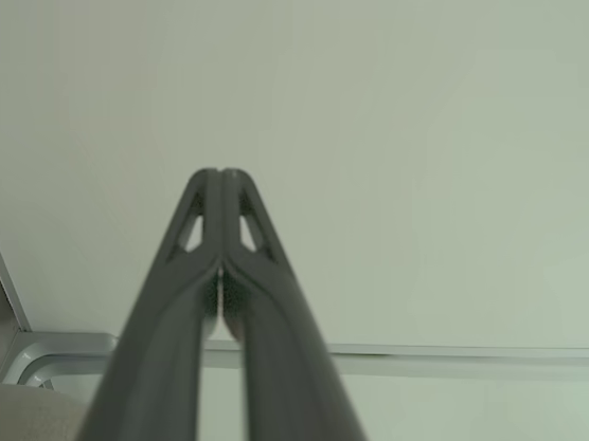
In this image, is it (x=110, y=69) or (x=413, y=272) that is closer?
(x=110, y=69)

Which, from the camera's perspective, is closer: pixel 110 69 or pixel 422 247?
pixel 110 69

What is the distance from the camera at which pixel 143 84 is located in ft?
1.971

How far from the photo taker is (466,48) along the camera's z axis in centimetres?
58.7

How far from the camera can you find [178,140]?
655 millimetres

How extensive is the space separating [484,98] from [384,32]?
0.484ft

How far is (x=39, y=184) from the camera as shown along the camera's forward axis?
2.258ft

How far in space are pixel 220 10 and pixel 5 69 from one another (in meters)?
0.283

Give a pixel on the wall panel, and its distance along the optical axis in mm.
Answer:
(374, 4), 554 mm

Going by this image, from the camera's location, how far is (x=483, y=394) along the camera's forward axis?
3.189 feet

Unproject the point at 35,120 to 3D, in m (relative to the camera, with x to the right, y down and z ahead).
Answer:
(-0.338, -0.131, 0.624)

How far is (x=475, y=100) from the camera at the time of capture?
630 millimetres

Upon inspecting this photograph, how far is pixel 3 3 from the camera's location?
0.524 meters

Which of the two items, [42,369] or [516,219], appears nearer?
[516,219]

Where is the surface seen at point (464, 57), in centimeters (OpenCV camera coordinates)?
(19.0, -18.5, 59.4)

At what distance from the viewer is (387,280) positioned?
2.716ft

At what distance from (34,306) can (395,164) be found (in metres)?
0.638

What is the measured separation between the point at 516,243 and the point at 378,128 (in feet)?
0.899
